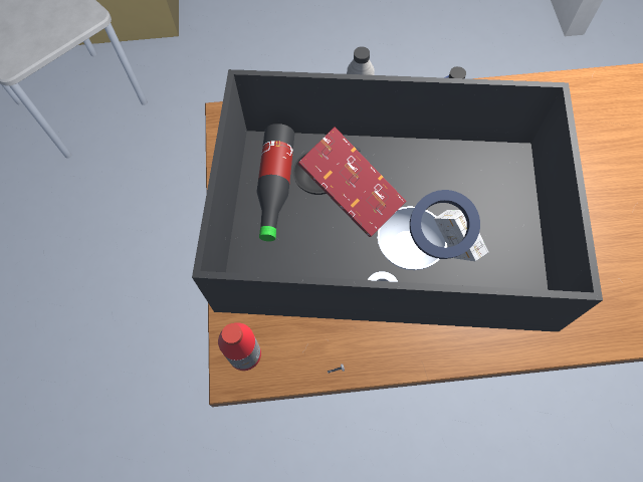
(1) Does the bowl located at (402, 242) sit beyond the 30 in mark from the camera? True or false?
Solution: true
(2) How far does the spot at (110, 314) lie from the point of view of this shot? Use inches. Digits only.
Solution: 76.0
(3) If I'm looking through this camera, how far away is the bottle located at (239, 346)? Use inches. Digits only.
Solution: 32.6
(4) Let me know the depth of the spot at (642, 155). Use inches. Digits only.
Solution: 42.9
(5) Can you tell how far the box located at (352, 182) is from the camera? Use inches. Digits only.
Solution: 37.4
